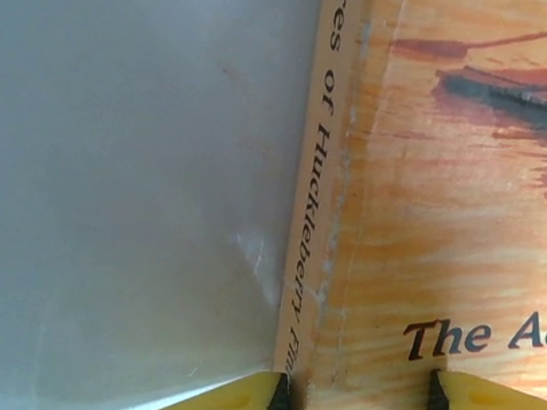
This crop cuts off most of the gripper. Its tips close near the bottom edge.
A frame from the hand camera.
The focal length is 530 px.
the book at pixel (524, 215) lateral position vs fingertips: Right by 2.4 centimetres
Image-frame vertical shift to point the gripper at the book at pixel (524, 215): Up
